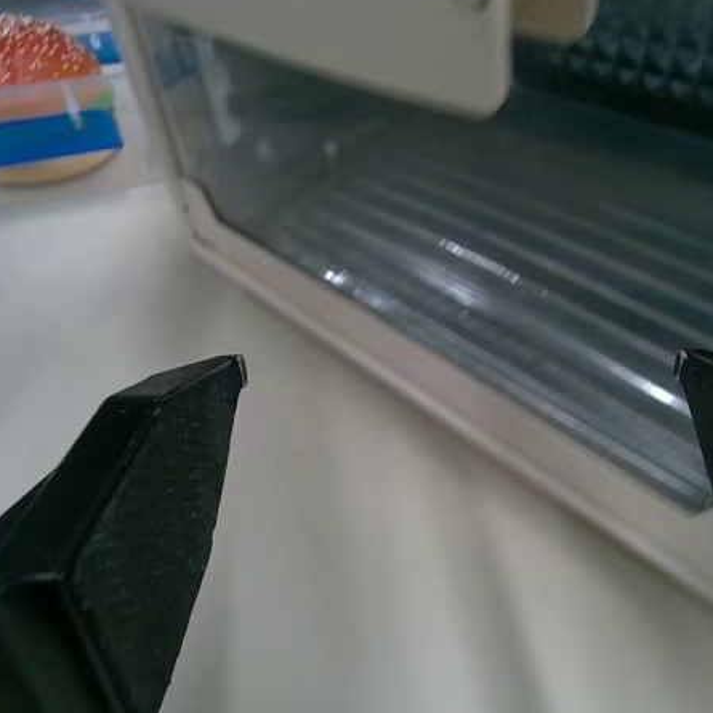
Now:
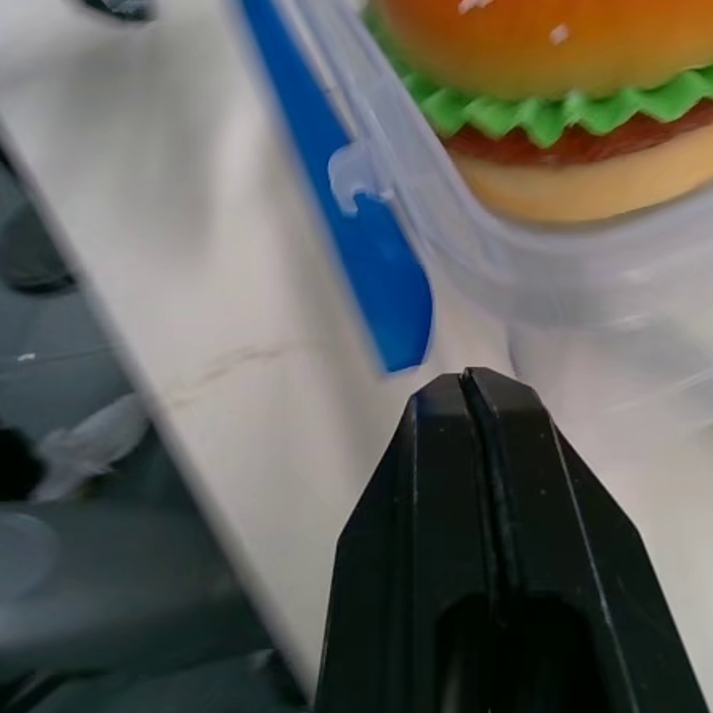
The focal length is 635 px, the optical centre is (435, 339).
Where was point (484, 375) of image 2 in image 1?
on the gripper
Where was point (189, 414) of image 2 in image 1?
out of view
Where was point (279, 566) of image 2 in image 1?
out of view
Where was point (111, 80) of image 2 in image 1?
out of view
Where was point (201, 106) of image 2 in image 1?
out of view
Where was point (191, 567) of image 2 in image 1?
out of view
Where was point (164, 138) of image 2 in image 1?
out of view
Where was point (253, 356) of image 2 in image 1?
out of view
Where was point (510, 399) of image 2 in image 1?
on the gripper
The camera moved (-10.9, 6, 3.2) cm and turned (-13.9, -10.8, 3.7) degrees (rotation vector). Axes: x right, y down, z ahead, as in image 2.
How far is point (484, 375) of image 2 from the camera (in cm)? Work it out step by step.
Same point in image 1: it moves with the camera, so can't triangulate
Estimated depth ≈ 9.0 cm
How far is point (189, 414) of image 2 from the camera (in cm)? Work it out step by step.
Same point in image 1: out of view, so can't triangulate
Estimated depth ≈ 18.3 cm
